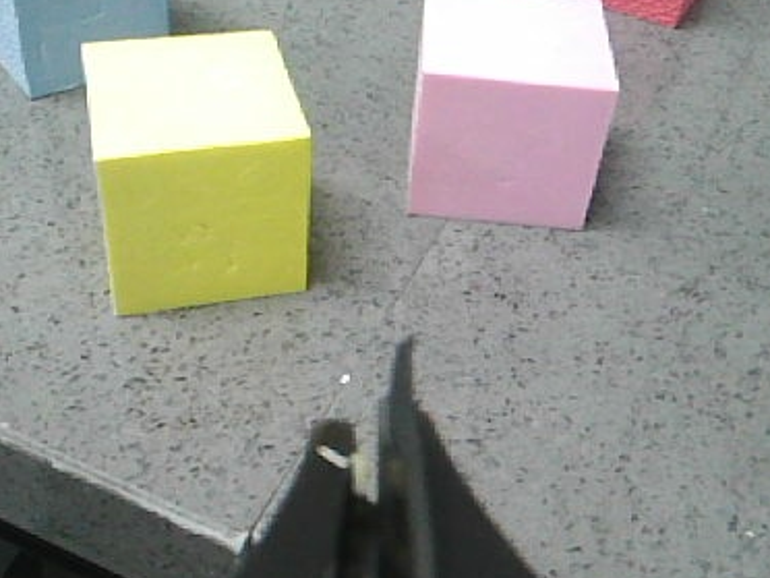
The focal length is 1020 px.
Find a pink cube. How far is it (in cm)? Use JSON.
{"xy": [516, 69], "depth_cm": 32.5}
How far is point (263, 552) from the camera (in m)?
0.085
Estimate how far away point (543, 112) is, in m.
0.327
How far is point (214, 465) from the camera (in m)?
0.276
